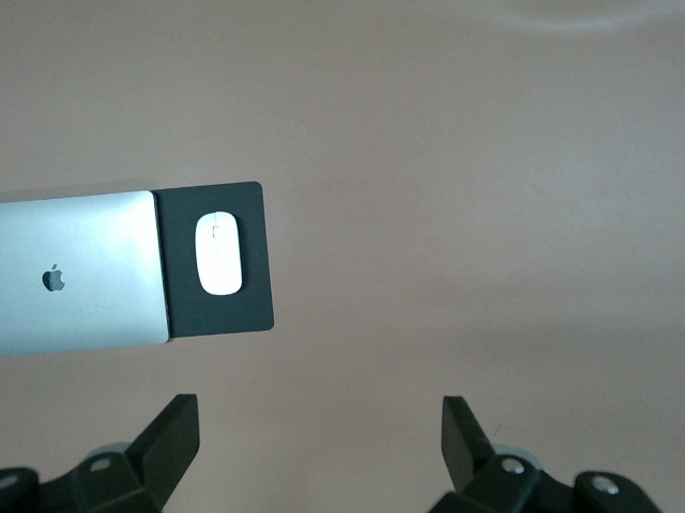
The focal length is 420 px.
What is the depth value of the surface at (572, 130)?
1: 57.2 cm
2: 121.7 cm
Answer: 1: 57.2 cm
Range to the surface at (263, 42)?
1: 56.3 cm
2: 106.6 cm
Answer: 1: 56.3 cm
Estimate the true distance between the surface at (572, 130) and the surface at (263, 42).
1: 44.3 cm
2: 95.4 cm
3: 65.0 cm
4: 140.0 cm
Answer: 1: 44.3 cm
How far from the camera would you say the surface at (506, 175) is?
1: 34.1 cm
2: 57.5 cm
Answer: 2: 57.5 cm
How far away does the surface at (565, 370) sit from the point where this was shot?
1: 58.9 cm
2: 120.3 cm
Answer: 1: 58.9 cm
